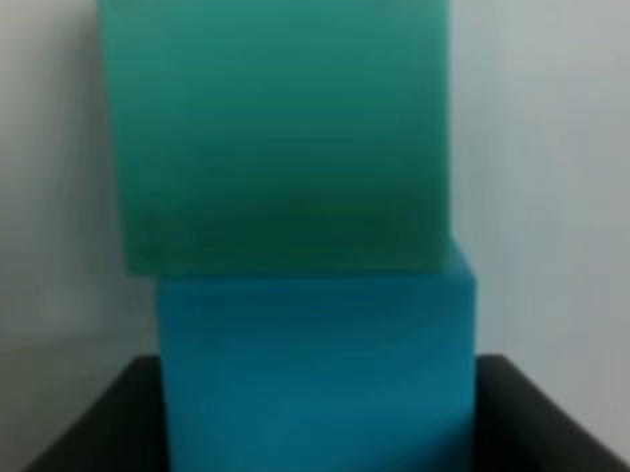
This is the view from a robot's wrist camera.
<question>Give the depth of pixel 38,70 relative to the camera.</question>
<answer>12.7 centimetres.</answer>
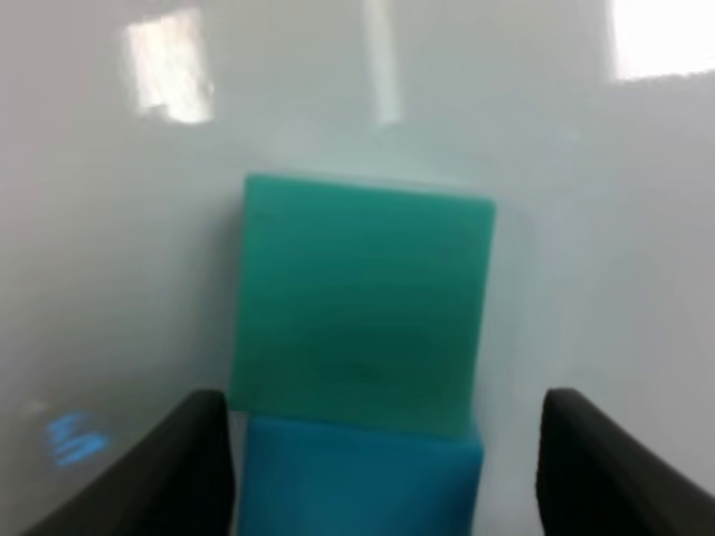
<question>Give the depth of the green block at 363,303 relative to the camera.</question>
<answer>10.5 centimetres.</answer>
